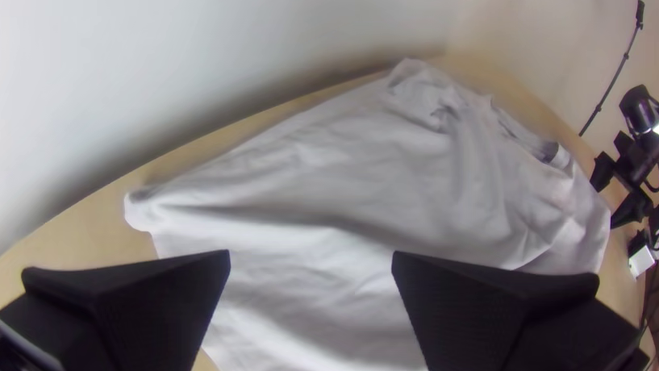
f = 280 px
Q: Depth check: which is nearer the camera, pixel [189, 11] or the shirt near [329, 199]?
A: Going with the shirt near [329, 199].
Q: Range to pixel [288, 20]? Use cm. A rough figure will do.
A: Approximately 50 cm.
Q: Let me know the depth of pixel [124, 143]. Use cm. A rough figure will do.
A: Its depth is about 44 cm.
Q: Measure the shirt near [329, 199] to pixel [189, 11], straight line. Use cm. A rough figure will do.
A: It's about 39 cm.
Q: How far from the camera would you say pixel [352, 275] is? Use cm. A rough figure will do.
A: Around 25 cm.
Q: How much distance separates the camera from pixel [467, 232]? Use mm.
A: Roughly 290 mm.
